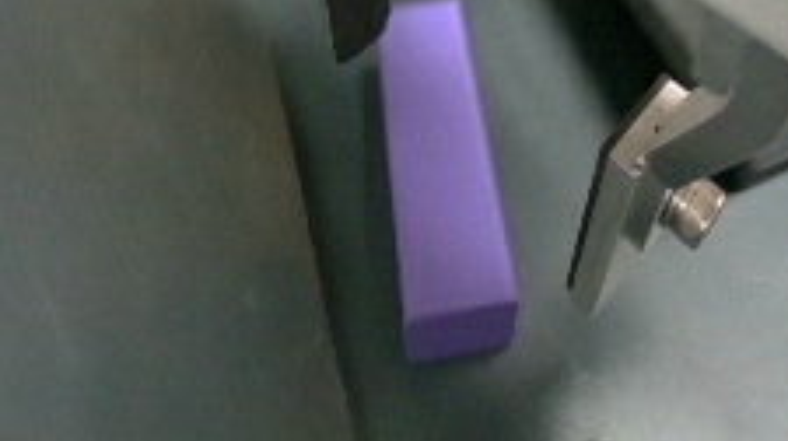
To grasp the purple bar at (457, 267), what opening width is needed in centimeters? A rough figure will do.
3
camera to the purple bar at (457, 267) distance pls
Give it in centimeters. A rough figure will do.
15
